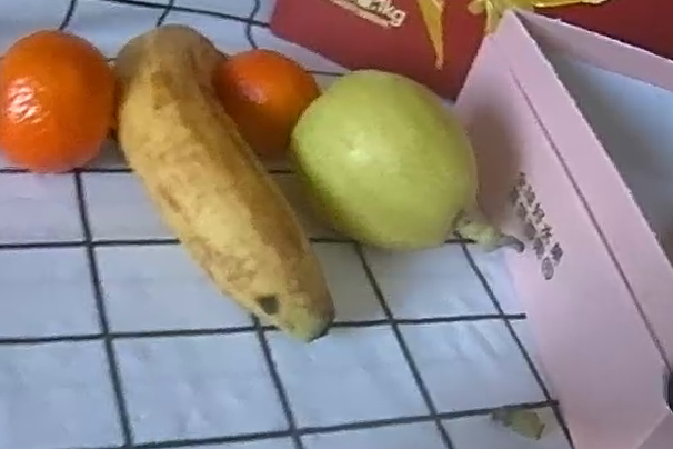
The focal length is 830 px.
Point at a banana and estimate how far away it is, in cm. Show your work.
Location: (233, 219)
Edges: (162, 217), (264, 169)
Span in the image = sqrt((264 - 162)^2 + (217 - 169)^2) = 113 px
Physical span ≈ 3.4 cm
Distance = focal length * physical span / span in the image = 830 * 3.4 / 113 = 25.0 cm
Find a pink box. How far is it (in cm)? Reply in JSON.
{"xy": [641, 123], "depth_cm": 36.9}
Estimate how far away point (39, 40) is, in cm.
25.5
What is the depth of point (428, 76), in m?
0.376
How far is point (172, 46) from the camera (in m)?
0.280
